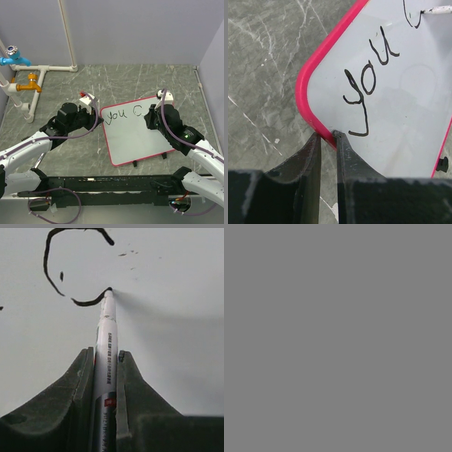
The straight-line distance between the point at (23,243) and the marker at (105,334) is 8 cm.
In the real scene, the point at (140,385) and the point at (101,385) are separated by 2 cm, point to point.
distance from the point at (178,420) to the point at (115,413) is roughly 7 cm
The front-to-back separation from the marker at (105,334) back to the point at (214,326) is 5 cm.
